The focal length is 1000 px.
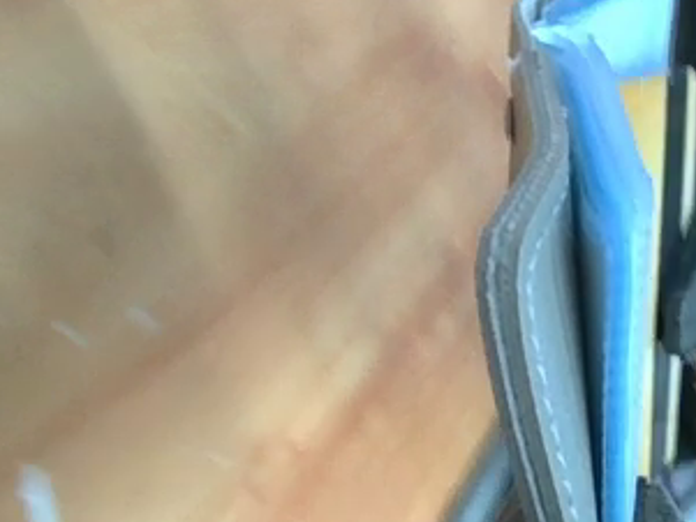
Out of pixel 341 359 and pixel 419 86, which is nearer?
pixel 341 359

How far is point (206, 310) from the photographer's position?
0.33m

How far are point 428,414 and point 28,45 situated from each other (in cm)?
19.7

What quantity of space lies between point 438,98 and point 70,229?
240 millimetres

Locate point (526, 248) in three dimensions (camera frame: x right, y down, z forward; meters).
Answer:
(0.014, -0.001, 0.079)

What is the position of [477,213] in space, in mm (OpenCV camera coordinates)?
(64, -23, 497)

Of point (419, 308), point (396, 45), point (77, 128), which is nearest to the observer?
point (77, 128)

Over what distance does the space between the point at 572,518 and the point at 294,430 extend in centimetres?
26.6

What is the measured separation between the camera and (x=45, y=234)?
291mm

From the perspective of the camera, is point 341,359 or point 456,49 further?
point 456,49

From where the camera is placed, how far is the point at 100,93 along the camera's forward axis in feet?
1.05

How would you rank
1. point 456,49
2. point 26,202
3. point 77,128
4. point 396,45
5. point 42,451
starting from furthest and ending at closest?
point 456,49 > point 396,45 > point 77,128 > point 26,202 > point 42,451

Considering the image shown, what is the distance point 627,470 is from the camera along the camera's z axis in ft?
0.29

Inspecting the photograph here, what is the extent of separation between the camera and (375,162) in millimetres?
434

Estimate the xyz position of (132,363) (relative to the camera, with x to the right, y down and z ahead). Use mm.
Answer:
(-58, 30, 301)

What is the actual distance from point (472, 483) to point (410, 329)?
73mm

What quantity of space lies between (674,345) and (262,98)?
226mm

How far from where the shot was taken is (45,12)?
314 millimetres

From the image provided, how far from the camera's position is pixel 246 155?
366 millimetres

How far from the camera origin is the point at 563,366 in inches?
3.25

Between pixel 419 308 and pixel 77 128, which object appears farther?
pixel 419 308

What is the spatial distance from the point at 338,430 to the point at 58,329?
0.367ft

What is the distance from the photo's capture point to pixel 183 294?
32.4 cm
